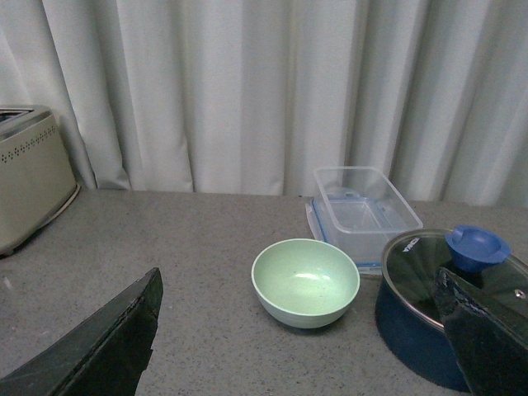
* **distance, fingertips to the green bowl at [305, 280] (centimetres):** 38.7
